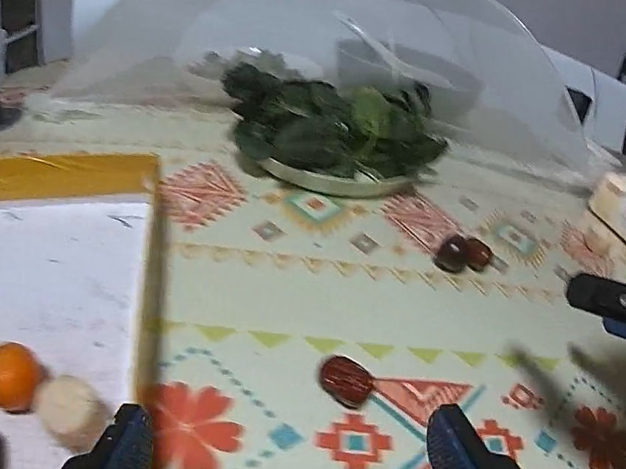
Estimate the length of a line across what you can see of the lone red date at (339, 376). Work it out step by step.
True size ≈ 3.0 cm
Edges: (322, 362), (368, 399)
Size in pixels = sqrt((368 - 322)^2 + (399 - 362)^2) = 59 px
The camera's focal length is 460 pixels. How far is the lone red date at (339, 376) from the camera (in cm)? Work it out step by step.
Distance = focal length * true size / size in pixels = 460 * 3.0 / 59 = 23.4 cm
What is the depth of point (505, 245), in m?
0.365
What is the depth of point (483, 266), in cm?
32.3
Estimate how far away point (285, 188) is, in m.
0.375
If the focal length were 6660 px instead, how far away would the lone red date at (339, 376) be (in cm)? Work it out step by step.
Distance = focal length * true size / size in pixels = 6660 * 3.0 / 59 = 338.6 cm
